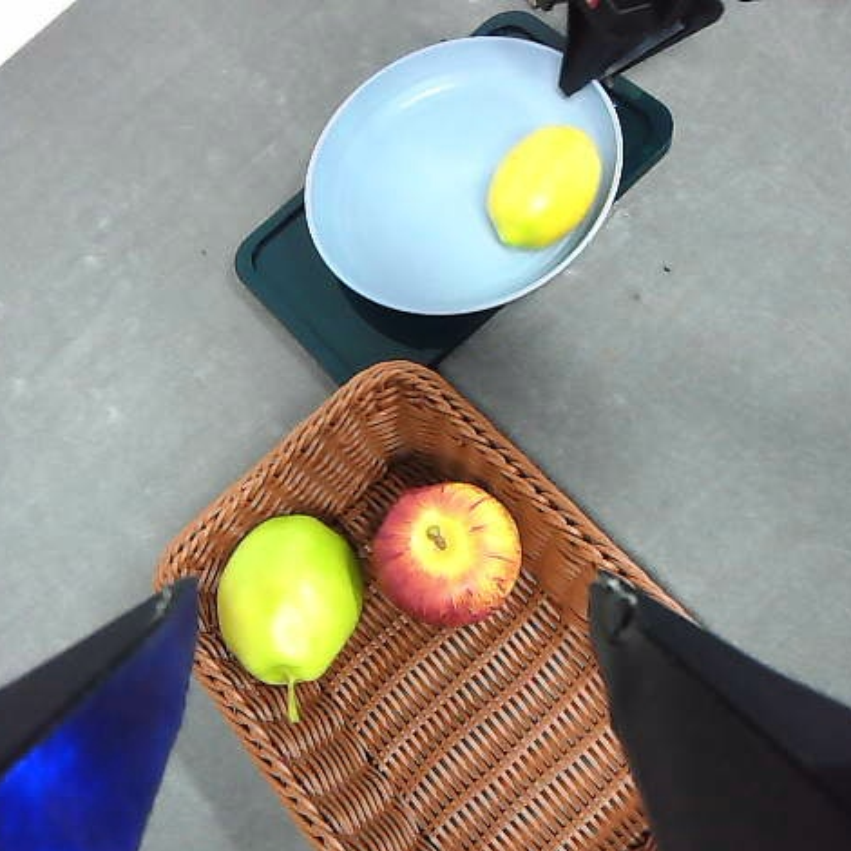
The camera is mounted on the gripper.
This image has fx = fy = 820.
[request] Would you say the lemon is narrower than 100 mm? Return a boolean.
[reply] True
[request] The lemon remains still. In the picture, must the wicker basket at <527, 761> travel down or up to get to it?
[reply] up
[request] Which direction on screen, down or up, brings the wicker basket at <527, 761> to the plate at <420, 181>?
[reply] up
